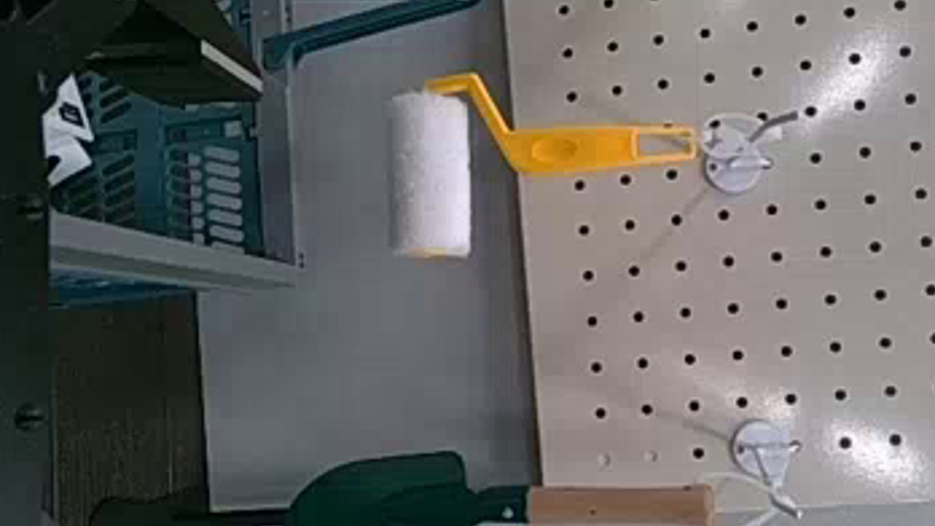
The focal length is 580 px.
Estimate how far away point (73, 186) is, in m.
0.33
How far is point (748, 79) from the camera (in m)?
0.36
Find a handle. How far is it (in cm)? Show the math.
Location: (659, 505)
Edge pixels: (527, 507), (713, 507)
Span in pixels = 713 - 527 = 186 px
Actual span: about 8.7 cm
Distance from the camera = focal length * actual span / span in pixels = 580 * 8.7 / 186 = 27.1 cm
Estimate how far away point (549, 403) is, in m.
0.37
